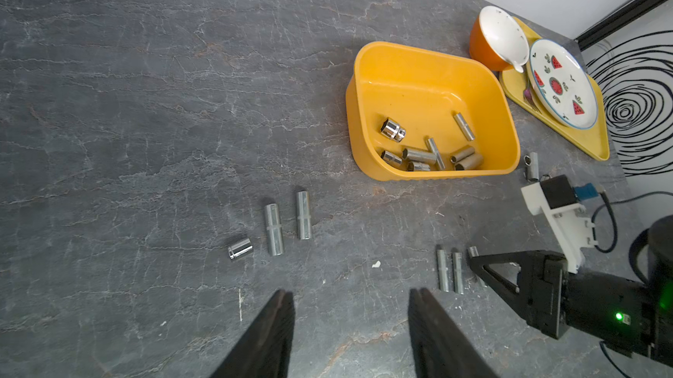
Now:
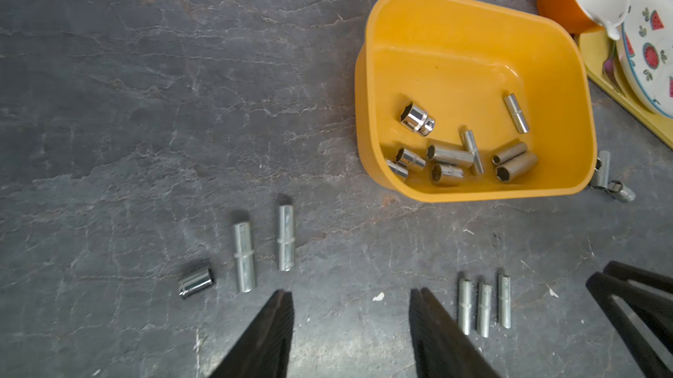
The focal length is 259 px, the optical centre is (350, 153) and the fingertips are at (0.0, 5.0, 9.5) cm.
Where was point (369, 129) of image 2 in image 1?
[362, 134]
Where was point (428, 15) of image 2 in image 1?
[393, 59]
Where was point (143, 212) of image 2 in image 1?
[197, 199]
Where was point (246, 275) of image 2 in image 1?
[277, 242]
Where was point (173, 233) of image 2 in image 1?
[219, 215]
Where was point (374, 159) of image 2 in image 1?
[369, 154]
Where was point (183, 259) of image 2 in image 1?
[228, 235]
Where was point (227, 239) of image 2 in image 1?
[259, 219]
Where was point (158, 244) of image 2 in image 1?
[209, 223]
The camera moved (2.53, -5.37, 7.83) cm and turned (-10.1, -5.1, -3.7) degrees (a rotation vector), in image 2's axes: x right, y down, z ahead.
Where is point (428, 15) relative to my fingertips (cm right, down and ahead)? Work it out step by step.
Same point in image 1: (393, 59)
Lens distortion: small
Corrected for the turn = (393, 59) rotated by (10.1, 5.1, 3.7) degrees = (430, 5)
Parallax in y = 5 - 15 = -10 px
Pixels from centre = 5 - 153 = -148 px
Depth = (focal length * move down - pixels from centre * move ahead) / parallax = (259 * (-5.37) - (-148) * 7.83) / (-10) = (-1390.83 - (-1158.84)) / (-10) = -231.99 / (-10) = 23.2 cm
Right of the camera ~ 7.1 cm
Down from the camera ~ -11.6 cm
Offset = (right, down, depth) - fingertips = (7.1, -11.6, 23.2) - (0.0, 5.0, 9.5) = (7.1, -16.6, 13.7) cm
Between the fingers? no
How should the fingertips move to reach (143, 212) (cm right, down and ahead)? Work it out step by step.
Same point in image 1: (197, 199)
Lens distortion: small
Corrected for the turn = (197, 199) rotated by (10.1, 5.1, 3.7) degrees = (227, 143)
Parallax in x = 227 - 143 = 84 px
Pixels from centre = 227 - 350 = -123 px
Depth = (focal length * move right - pixels from centre * move ahead) / parallax = (259 * 2.53 - (-123) * 7.83) / 84 = (655.27 - (-963.09)) / 84 = 1618.36 / 84 = 19.3 cm
Right of the camera ~ -15.5 cm
Down from the camera ~ 4.1 cm
Offset = (right, down, depth) - fingertips = (-15.5, 4.1, 19.3) - (0.0, 5.0, 9.5) = (-15.5, -0.9, 9.8) cm
Between the fingers? no
